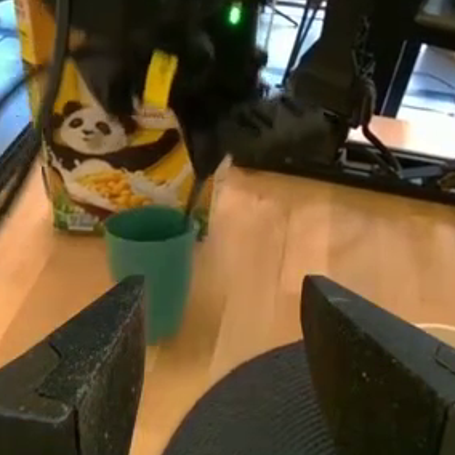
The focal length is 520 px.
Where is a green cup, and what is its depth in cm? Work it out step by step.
Pixel: (132, 228)
Edge pixels: (148, 207), (161, 338)
Span in the image = sqrt((161 - 148)^2 + (338 - 207)^2) = 132 px
Physical span: about 11.8 cm
Distance from the camera = focal length * physical span / span in the image = 520 * 11.8 / 132 = 46.5 cm
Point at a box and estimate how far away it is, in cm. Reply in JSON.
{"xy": [114, 161], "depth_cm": 51.1}
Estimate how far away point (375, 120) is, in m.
0.75
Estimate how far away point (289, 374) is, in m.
0.45
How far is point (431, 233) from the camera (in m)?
0.59
